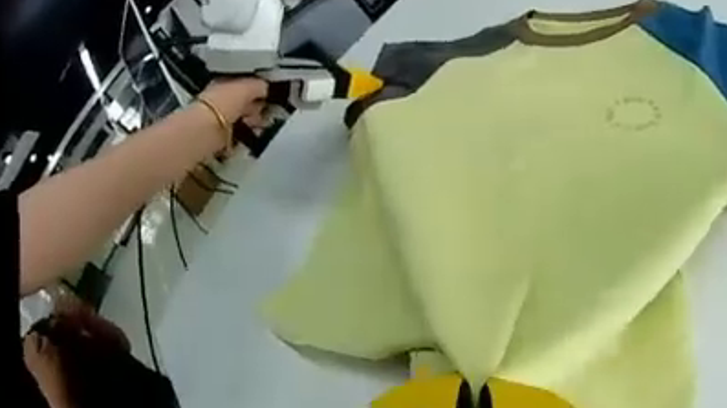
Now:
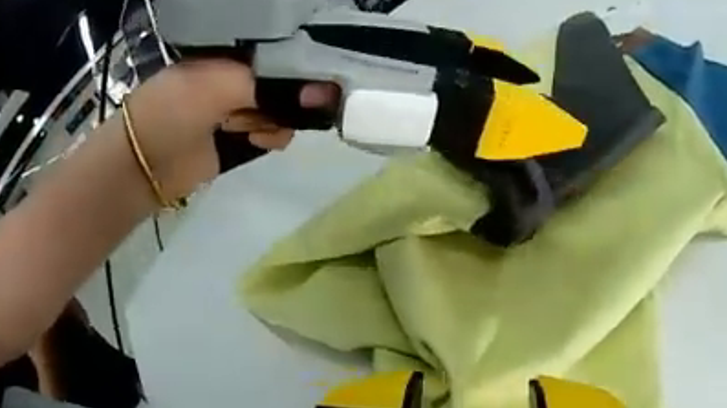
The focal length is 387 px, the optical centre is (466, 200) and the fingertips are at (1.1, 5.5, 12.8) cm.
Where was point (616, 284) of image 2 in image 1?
[641, 265]
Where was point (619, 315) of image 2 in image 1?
[647, 298]
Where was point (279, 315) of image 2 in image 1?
[303, 334]
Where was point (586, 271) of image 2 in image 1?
[610, 255]
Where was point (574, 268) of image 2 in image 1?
[596, 252]
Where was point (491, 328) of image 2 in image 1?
[511, 325]
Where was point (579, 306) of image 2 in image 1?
[603, 292]
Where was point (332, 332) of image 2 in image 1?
[360, 343]
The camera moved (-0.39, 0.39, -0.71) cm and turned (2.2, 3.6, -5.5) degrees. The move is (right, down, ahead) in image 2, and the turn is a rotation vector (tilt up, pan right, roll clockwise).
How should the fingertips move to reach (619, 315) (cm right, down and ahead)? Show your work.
Same point in image 1: (647, 298)
Lens distortion: too large to triangulate
Depth ≈ 14.8 cm
Right of the camera ≈ 6.4 cm
Down from the camera ≈ 4.8 cm
Offset = (right, down, depth) − fingertips = (6.4, 4.8, 14.8) − (1.1, 5.5, 12.8) = (5.3, -0.7, 2.0) cm
Is that point where the fingertips would close? no
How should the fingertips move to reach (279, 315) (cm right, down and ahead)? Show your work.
Same point in image 1: (303, 334)
Lens distortion: too large to triangulate
Depth ≈ 23.9 cm
Right of the camera ≈ -13.1 cm
Down from the camera ≈ 8.0 cm
Offset = (right, down, depth) − fingertips = (-13.1, 8.0, 23.9) − (1.1, 5.5, 12.8) = (-14.2, 2.5, 11.1) cm
Is that point where the fingertips would close? no
